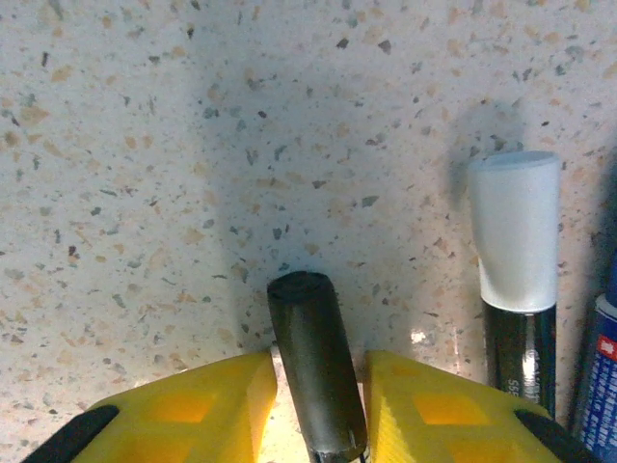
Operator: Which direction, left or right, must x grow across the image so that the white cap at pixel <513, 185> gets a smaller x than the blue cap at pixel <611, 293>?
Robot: right
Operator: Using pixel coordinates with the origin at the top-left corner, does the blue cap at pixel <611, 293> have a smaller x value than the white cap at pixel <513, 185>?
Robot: no
